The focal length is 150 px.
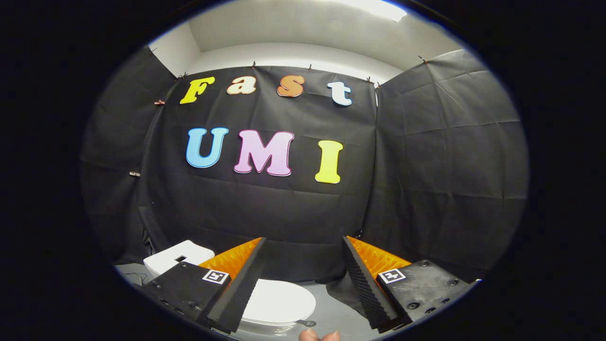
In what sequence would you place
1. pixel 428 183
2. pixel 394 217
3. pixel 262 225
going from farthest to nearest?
1. pixel 262 225
2. pixel 394 217
3. pixel 428 183

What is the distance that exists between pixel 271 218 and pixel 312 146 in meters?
0.59

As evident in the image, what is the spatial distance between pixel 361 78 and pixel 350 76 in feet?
0.42

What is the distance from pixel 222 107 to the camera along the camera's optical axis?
88.5cm

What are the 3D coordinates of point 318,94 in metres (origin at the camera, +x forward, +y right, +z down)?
(1.013, 0.084, -0.687)

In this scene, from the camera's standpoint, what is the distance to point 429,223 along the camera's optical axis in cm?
55.7

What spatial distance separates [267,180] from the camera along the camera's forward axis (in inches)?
36.38

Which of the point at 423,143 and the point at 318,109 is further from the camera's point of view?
the point at 318,109

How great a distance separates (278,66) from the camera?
0.96 metres

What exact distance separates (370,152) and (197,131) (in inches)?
50.03

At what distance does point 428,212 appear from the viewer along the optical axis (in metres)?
0.58

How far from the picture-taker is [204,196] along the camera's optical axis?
85.7 centimetres

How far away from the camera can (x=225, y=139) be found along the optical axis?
0.89 metres

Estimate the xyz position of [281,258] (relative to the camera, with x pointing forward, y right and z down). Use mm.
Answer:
(909, -184, 697)

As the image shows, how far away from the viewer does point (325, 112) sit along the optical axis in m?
1.01

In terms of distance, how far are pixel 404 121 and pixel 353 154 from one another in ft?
1.47

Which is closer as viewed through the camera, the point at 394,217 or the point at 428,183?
the point at 428,183
